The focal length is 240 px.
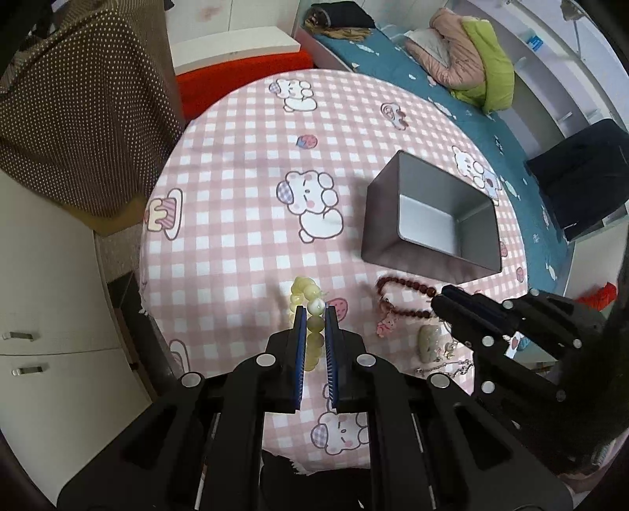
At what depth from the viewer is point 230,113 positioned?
0.25 metres

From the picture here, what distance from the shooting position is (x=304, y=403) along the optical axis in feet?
0.60

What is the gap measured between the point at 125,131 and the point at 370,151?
54.4 cm

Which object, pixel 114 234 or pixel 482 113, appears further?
pixel 482 113

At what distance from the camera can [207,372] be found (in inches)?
6.73

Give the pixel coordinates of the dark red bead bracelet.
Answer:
(397,293)

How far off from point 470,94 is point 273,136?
1.37 m

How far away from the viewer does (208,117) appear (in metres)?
0.24

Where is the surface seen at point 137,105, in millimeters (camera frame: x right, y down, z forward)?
(-402, -332, 355)

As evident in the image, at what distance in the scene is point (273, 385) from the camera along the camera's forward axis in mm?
72

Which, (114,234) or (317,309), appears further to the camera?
(114,234)

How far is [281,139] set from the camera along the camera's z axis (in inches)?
9.97

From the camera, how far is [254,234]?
0.22 metres

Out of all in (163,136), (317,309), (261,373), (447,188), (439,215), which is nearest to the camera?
(261,373)

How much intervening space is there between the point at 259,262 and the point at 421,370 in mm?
199

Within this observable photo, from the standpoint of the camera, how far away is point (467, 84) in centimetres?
85.9

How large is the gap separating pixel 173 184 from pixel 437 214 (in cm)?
30.8

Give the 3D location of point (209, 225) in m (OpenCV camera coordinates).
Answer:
(-0.097, -0.025, 0.207)
